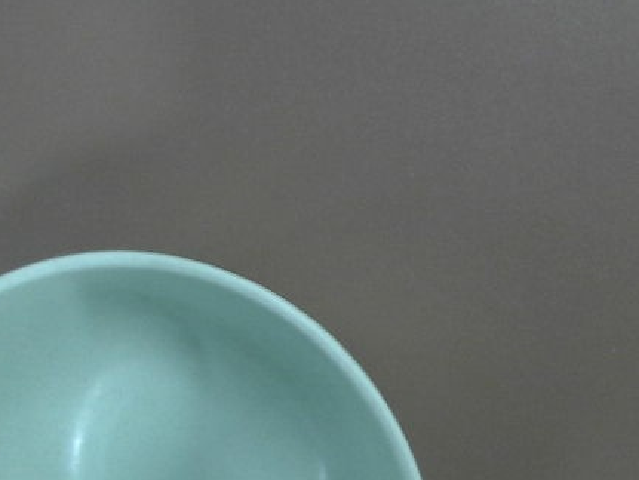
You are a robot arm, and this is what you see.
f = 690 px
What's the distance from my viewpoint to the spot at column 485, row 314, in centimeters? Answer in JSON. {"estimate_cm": 19.4}
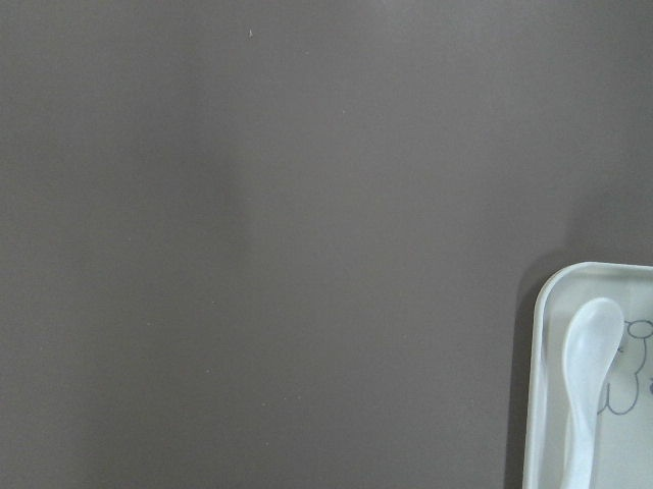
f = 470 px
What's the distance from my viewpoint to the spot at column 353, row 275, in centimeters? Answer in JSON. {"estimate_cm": 29.3}
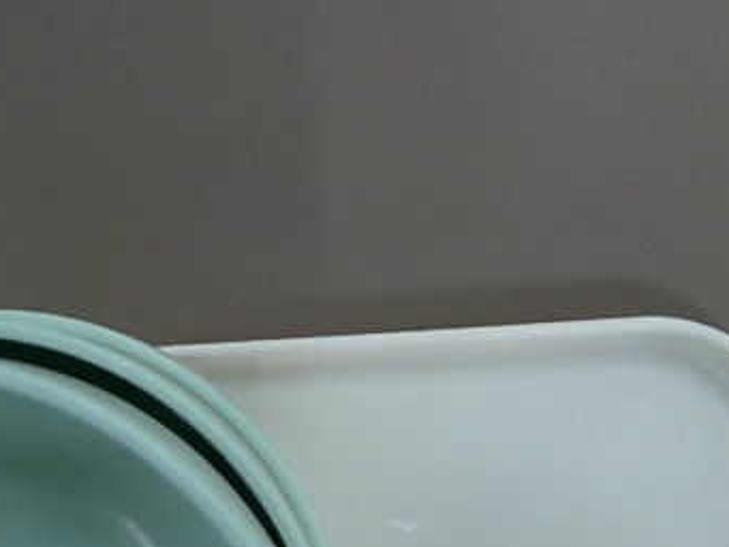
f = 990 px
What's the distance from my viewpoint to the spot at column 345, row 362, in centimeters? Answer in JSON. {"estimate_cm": 24.1}
